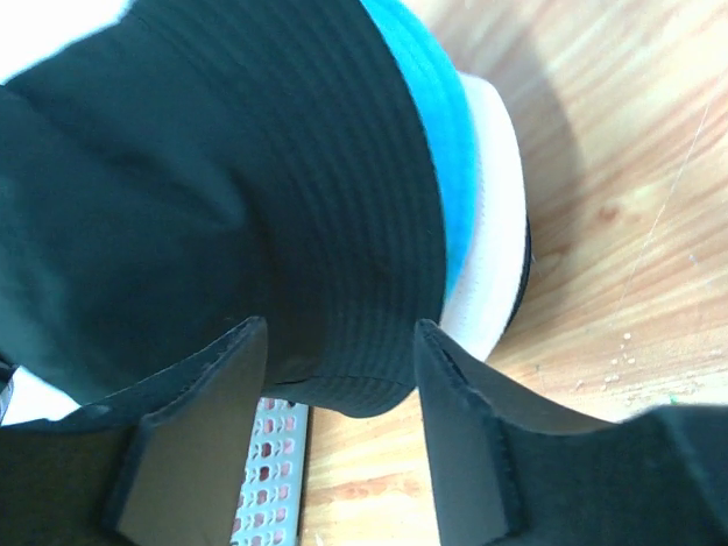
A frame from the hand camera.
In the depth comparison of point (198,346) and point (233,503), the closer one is point (233,503).
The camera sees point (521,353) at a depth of 25.6 centimeters.
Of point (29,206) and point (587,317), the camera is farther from point (587,317).
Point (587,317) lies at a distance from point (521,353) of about 4.5 centimeters.
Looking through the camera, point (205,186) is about 14.9 centimeters away.
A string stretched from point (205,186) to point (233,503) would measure 9.6 centimeters.
